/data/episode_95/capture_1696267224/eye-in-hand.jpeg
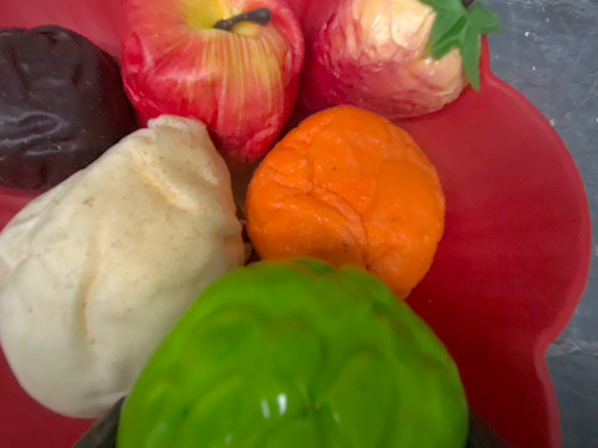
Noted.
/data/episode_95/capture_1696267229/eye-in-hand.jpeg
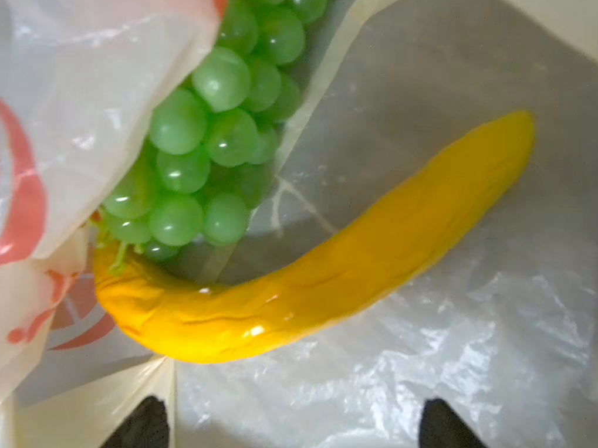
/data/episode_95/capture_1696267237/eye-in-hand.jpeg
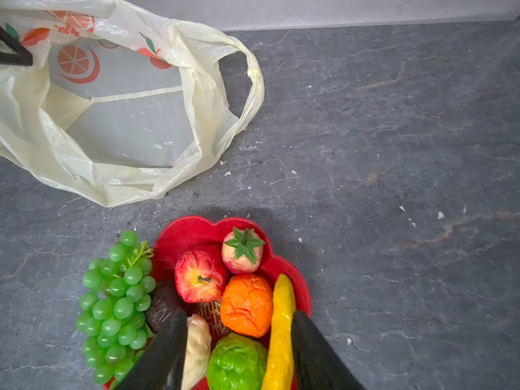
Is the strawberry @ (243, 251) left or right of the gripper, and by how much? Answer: 7 mm right
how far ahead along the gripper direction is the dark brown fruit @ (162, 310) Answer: 113 mm
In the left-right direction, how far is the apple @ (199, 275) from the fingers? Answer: 45 mm left
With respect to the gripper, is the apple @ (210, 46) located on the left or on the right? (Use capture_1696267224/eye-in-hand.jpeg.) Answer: Left
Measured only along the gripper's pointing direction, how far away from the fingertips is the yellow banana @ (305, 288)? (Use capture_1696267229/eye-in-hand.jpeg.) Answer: 44 mm
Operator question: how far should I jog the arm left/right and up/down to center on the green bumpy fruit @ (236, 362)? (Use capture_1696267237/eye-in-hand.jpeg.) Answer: 2 mm left, 154 mm down
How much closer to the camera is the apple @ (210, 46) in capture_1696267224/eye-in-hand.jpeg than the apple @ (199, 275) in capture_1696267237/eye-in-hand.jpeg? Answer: 141 mm
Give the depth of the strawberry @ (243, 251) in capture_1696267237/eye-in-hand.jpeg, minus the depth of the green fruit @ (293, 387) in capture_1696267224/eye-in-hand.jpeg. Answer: 185 mm
